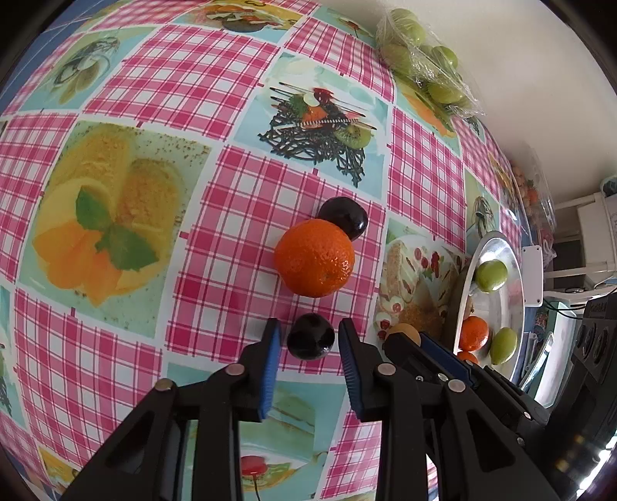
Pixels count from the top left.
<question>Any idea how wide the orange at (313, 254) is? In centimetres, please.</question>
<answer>My estimate is 3.8 cm.</answer>
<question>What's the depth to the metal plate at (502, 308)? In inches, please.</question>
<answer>10.0 in from the camera.</answer>
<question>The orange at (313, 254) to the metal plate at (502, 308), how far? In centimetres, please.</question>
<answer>About 32.3 cm, straight-line.</answer>
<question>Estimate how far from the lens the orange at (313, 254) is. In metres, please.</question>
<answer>Roughly 0.107 m from the viewpoint.</answer>
